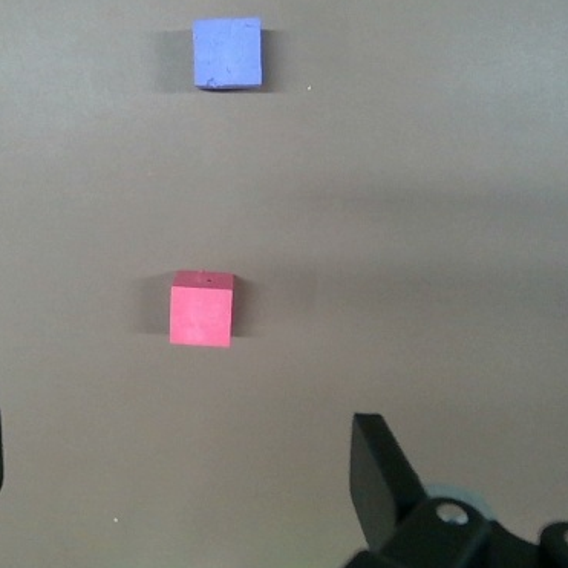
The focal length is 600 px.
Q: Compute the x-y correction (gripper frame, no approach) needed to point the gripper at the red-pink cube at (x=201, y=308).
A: left: 0.003 metres, down: 0.058 metres
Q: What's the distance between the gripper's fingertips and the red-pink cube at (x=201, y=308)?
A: about 0.417 metres
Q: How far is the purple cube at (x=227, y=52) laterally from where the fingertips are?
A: right: 0.021 metres
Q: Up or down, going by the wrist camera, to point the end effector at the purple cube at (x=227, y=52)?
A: up
